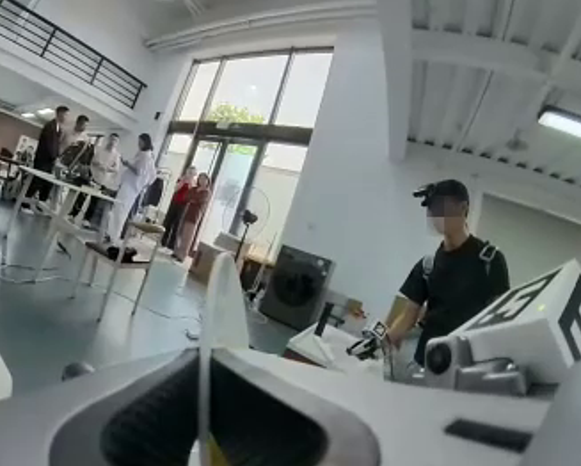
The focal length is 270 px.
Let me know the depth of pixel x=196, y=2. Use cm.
433.7 centimetres.

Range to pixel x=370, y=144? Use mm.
3759 millimetres.

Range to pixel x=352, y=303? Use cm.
326.1 centimetres.

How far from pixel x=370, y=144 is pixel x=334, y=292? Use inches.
80.4 inches.

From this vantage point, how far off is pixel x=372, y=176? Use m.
3.702 metres.

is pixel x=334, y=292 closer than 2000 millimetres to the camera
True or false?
False.

